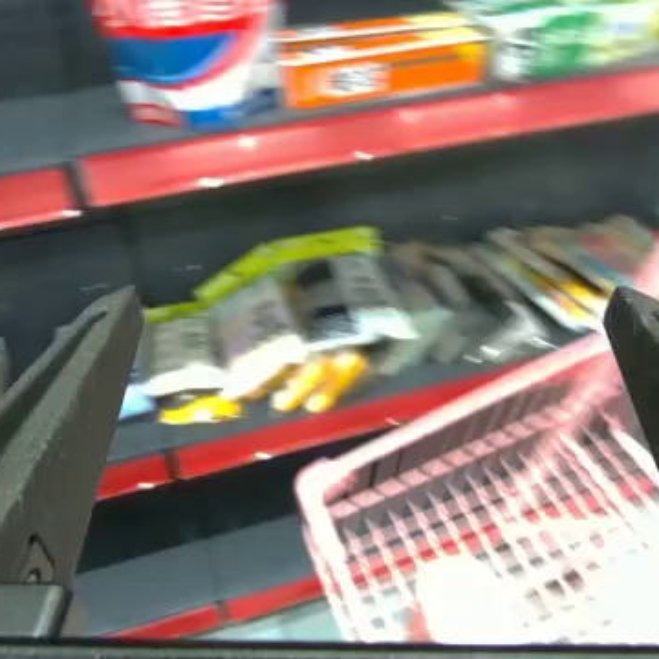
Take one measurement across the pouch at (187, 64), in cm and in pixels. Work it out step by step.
Actual size ≈ 13.4 cm
Opposite edges: (114, 64), (275, 64)
Apparent size = 275 − 114 = 161 px
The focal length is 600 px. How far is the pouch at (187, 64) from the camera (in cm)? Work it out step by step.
Depth = focal length × actual size ÷ apparent size = 600 × 13.4 ÷ 161 = 49.9 cm
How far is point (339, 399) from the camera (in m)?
0.826
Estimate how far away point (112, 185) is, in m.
0.509
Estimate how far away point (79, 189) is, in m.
0.506
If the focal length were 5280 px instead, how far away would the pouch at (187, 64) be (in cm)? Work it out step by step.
Depth = focal length × actual size ÷ apparent size = 5280 × 13.4 ÷ 161 = 439.5 cm
